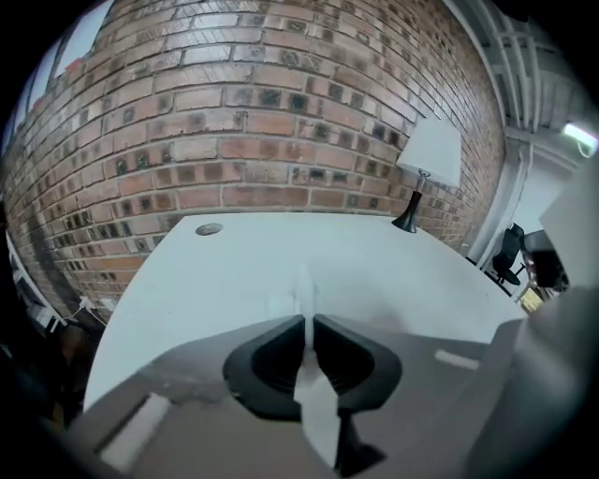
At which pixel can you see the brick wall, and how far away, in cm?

[282, 123], 27.6 cm

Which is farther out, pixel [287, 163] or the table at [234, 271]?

pixel [287, 163]

